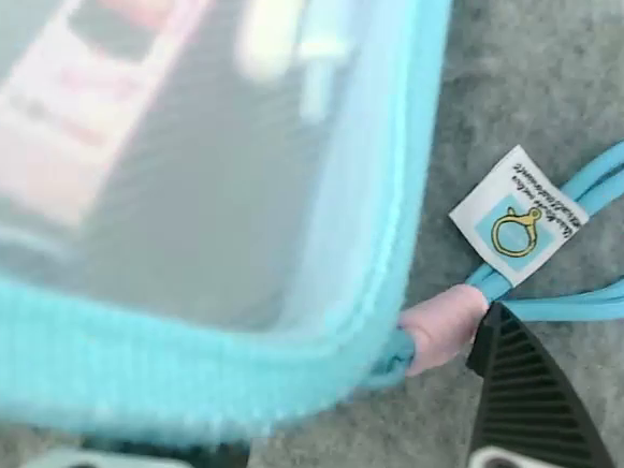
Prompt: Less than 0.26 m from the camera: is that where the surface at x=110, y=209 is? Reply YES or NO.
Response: YES

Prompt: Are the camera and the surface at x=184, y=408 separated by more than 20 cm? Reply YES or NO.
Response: NO

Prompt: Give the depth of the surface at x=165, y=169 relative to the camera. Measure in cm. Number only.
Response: 13.1

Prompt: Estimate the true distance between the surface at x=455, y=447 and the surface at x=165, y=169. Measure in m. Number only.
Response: 0.114

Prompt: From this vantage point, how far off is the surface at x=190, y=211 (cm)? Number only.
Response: 13.0

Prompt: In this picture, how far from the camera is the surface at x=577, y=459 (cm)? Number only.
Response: 8.7

